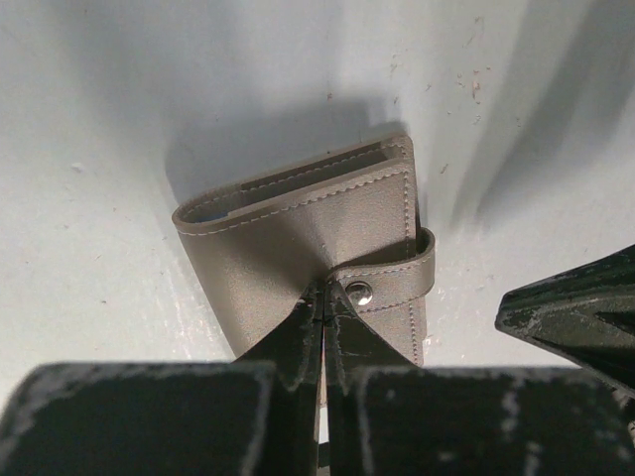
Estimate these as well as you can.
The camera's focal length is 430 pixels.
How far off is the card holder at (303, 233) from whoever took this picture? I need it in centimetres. 13.4
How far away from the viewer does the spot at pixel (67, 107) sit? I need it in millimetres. 110
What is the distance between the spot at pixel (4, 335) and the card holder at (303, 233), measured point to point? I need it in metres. 0.103
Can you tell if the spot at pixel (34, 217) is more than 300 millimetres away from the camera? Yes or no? no
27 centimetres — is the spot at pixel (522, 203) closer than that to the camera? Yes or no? yes
